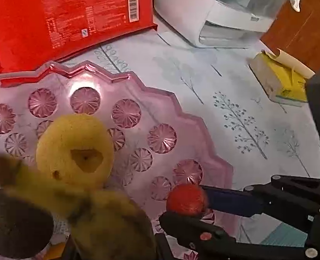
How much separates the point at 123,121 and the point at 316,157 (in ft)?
1.33

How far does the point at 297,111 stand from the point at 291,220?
0.41m

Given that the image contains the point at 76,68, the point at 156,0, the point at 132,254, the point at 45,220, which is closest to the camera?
the point at 132,254

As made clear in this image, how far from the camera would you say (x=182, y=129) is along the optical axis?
0.743 feet

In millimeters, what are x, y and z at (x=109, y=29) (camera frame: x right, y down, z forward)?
(-68, -153, 328)

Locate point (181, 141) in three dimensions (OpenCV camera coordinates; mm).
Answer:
(20, 11, 226)

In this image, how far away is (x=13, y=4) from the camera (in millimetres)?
203

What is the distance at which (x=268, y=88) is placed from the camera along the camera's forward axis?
0.45 m

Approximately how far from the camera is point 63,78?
215 mm

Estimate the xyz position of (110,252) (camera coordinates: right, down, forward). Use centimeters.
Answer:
(-1.7, 4.6, 7.9)

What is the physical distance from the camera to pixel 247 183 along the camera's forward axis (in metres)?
0.30

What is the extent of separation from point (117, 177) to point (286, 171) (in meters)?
0.28

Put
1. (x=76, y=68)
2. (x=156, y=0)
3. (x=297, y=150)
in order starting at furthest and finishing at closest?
(x=156, y=0), (x=297, y=150), (x=76, y=68)

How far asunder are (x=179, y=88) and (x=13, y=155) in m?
0.25

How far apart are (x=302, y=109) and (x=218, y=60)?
23.5 cm

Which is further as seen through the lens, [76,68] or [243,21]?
[243,21]

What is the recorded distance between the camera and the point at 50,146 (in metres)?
0.17

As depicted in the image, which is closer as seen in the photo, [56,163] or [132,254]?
[132,254]

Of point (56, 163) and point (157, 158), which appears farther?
point (157, 158)

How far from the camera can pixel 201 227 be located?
13.4 centimetres

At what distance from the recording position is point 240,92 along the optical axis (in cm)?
41.5

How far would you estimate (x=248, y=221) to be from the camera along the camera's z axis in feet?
0.87

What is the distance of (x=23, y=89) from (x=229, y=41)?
0.45m
